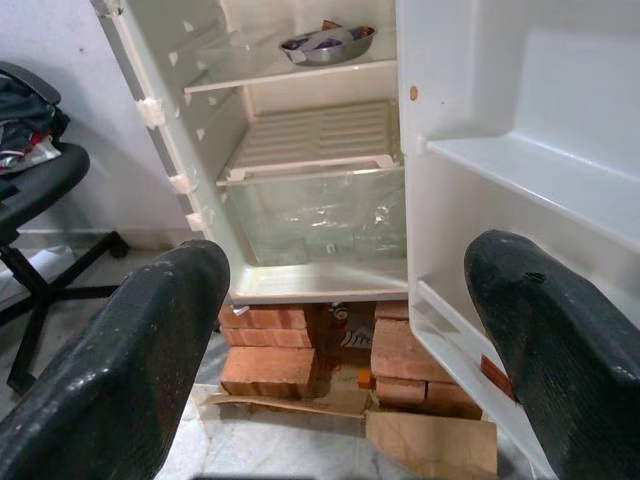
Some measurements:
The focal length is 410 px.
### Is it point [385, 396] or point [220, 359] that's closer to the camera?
point [385, 396]

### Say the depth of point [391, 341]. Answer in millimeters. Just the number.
796

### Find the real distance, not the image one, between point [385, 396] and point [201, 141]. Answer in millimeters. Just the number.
607

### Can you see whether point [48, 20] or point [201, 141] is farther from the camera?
point [48, 20]

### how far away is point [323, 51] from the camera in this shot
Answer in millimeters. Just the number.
612

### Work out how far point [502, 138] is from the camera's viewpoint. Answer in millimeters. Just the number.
421

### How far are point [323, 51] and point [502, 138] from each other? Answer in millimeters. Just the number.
320

